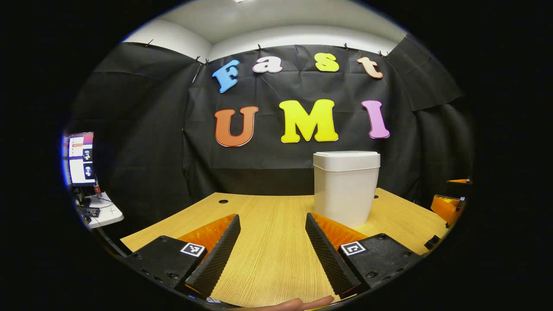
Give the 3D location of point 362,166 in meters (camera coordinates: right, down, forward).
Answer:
(0.243, 0.026, 0.324)

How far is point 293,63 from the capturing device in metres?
0.791

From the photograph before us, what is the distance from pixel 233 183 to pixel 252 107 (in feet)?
1.830

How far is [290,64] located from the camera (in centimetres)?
79.5

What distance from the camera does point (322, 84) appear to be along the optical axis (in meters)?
0.777

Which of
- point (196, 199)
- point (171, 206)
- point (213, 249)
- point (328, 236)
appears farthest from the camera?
point (196, 199)

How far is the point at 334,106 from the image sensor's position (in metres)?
0.779

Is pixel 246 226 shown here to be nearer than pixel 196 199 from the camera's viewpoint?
Yes

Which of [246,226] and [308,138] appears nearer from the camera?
[246,226]

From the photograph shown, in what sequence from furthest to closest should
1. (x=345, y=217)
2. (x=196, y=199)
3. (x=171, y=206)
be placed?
1. (x=196, y=199)
2. (x=171, y=206)
3. (x=345, y=217)

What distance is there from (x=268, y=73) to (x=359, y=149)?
845mm

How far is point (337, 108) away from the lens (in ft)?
2.554

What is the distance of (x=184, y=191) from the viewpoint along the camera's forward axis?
0.798m

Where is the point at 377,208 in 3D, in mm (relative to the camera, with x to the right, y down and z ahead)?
(444, 245, 433)

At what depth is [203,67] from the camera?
81.1 cm

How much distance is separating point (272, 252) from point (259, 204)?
0.350 meters

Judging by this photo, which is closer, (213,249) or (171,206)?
(213,249)

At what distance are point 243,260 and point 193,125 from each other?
36.00 inches

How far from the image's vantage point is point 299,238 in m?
0.353

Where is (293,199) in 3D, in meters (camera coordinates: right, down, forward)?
(0.098, 0.243, 0.693)

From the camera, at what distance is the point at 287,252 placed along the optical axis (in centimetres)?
28.5

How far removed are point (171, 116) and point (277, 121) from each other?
72.8cm

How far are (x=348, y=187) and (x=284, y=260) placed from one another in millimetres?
279
